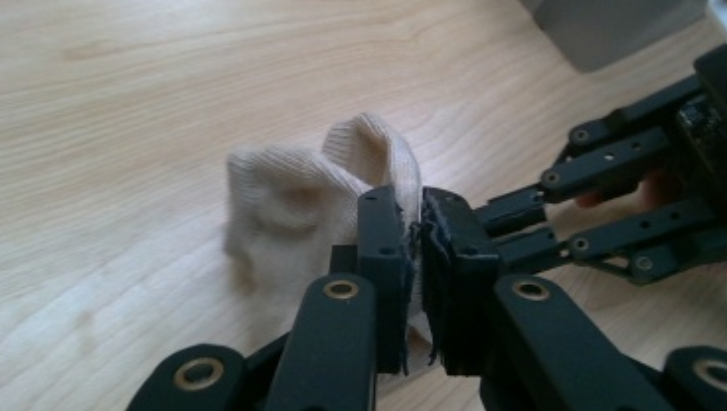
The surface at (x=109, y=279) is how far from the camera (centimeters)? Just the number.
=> 15.7
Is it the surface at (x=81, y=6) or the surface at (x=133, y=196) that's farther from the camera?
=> surface at (x=81, y=6)
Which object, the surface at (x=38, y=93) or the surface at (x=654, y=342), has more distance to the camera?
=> surface at (x=654, y=342)
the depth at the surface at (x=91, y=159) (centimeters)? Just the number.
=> 17.2
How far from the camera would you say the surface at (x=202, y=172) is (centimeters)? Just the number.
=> 18.4
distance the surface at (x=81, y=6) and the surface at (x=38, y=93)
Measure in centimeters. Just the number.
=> 5.1
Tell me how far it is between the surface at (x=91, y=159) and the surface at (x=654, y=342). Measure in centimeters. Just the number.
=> 28.2
